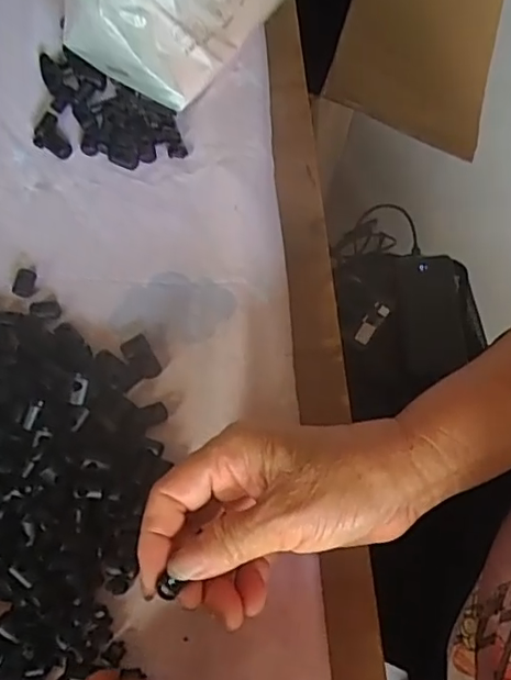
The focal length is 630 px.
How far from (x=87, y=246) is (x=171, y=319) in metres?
0.07

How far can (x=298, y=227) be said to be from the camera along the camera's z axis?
1.325ft

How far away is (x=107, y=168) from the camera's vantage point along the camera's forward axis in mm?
412

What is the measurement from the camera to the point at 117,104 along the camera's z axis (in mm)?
425

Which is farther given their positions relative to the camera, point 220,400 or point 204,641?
point 220,400

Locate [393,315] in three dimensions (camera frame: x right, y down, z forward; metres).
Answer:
(0.156, -0.027, 0.703)

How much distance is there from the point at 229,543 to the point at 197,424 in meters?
0.08

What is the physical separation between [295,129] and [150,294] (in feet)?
0.50

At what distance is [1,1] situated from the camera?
0.46 metres

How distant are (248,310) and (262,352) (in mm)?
25

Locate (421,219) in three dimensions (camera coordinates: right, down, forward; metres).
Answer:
(0.297, -0.214, 1.122)

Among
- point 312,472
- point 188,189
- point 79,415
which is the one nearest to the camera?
point 312,472

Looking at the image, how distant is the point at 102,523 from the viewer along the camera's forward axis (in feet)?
1.06

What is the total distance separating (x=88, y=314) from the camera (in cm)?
37.8

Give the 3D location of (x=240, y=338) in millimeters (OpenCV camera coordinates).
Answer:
(-8, 0, 357)

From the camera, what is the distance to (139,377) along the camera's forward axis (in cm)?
35.9

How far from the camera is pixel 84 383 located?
0.34m

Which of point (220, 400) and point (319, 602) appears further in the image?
point (220, 400)

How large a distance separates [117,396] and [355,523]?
15.1 centimetres

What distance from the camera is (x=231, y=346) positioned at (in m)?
0.36

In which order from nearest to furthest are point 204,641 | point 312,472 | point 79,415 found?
point 312,472
point 204,641
point 79,415

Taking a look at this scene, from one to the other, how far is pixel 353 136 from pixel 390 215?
0.10m

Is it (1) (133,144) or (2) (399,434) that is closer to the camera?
(2) (399,434)
